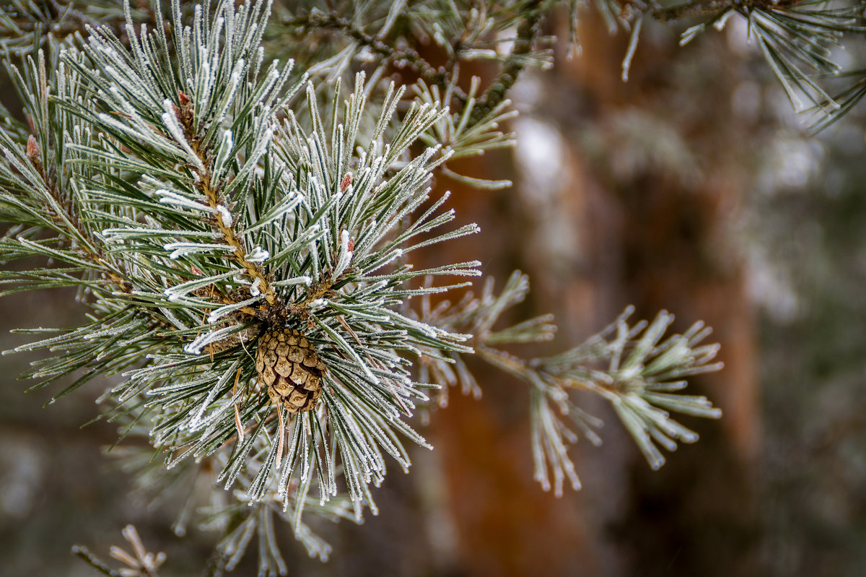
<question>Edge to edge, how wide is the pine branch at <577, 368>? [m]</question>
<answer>0.142 meters</answer>
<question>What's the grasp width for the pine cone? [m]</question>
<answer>0.030 meters</answer>
